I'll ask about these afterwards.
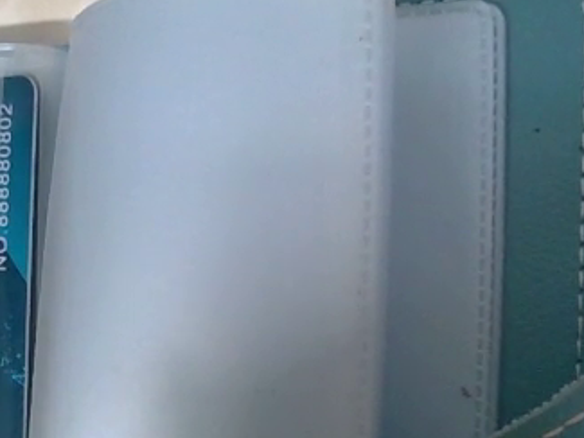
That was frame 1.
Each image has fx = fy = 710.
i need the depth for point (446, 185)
0.098 m.
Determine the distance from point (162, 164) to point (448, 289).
It comes to 0.043 m.
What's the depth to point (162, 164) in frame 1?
0.101 m.
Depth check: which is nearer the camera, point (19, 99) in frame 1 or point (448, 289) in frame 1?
That's point (448, 289) in frame 1.
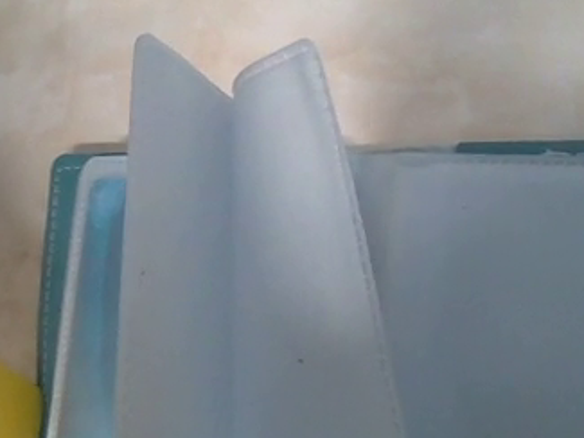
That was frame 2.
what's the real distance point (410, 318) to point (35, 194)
About 0.111 m apart.
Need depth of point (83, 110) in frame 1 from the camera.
Around 0.109 m.
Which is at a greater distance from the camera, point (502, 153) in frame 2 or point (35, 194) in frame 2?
Looks like point (35, 194) in frame 2.
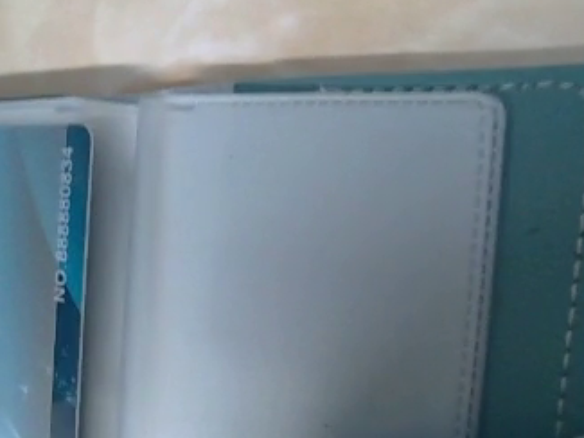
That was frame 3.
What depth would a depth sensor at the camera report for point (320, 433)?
0.100 m, roughly.
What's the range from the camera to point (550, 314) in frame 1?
Estimated at 0.092 m.
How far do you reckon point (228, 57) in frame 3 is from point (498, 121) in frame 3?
Approximately 0.053 m.
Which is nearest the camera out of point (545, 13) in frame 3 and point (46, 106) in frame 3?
Going with point (545, 13) in frame 3.
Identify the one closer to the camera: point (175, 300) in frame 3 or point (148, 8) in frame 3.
The nearer one is point (175, 300) in frame 3.
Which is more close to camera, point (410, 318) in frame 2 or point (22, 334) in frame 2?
I'd say point (410, 318) in frame 2.
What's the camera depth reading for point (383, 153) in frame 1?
The depth is 0.094 m.
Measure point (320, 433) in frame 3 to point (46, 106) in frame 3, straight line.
Around 0.076 m, point to point.
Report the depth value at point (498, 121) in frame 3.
The depth is 0.093 m.
